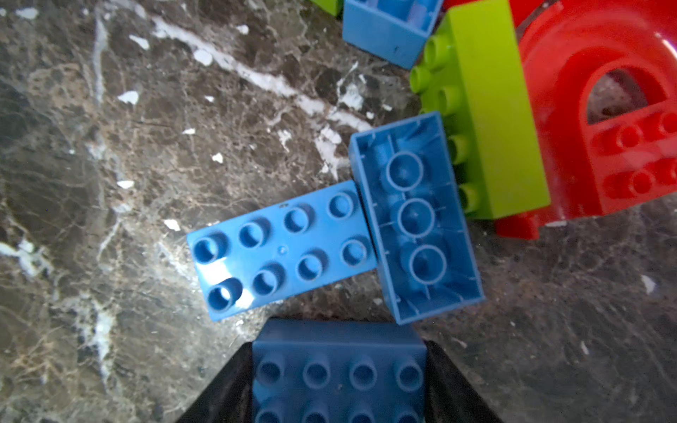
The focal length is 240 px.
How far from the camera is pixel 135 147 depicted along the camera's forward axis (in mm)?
103

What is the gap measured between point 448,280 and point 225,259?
0.271 ft

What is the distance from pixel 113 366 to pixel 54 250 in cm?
5.4

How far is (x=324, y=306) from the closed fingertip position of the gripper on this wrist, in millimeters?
18

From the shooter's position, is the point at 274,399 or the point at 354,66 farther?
the point at 354,66

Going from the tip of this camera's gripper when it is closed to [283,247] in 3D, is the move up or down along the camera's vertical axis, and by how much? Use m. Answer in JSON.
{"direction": "up", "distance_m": 0.040}

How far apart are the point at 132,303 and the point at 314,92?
11.8 cm

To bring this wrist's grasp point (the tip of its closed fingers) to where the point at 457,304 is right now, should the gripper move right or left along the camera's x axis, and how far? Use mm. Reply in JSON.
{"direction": "right", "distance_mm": 45}

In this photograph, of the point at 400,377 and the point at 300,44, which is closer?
the point at 400,377

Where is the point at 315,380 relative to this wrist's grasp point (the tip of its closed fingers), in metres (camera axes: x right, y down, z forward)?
(-0.006, 0.001, -0.013)

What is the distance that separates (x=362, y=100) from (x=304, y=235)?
0.062 metres

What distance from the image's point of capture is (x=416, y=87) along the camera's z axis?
0.321ft

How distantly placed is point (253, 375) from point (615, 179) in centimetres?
15.1

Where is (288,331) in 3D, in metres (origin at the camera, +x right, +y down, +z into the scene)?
(-0.018, 0.041, 0.092)

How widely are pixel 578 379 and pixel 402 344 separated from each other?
94 mm

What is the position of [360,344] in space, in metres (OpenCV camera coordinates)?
(0.009, 0.042, 0.084)

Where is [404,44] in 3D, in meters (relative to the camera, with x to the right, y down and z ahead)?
(0.026, -0.061, 0.088)

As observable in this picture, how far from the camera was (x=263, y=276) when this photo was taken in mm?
85

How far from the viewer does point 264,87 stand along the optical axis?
0.104 meters

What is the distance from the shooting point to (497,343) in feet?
0.351

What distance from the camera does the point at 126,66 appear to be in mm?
103

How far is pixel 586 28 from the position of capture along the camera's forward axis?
94 millimetres

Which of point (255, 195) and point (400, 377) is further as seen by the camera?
point (255, 195)

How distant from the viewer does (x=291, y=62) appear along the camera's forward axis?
4.10 inches

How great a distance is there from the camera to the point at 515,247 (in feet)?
0.351
